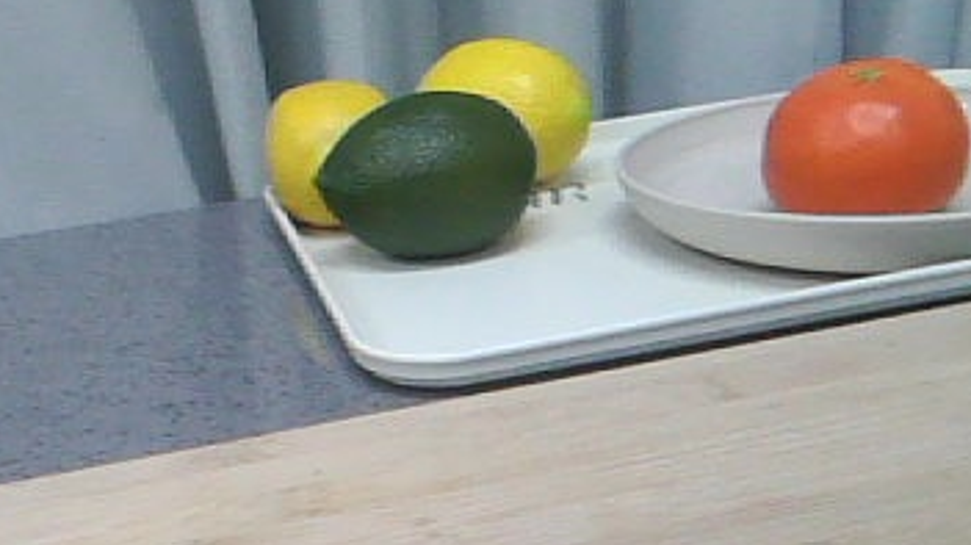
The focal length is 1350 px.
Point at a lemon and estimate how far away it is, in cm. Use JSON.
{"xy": [521, 73], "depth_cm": 59.6}
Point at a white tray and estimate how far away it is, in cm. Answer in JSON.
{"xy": [587, 283], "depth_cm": 50.6}
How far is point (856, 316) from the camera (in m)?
0.455
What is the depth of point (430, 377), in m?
0.430
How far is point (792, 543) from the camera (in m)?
0.302
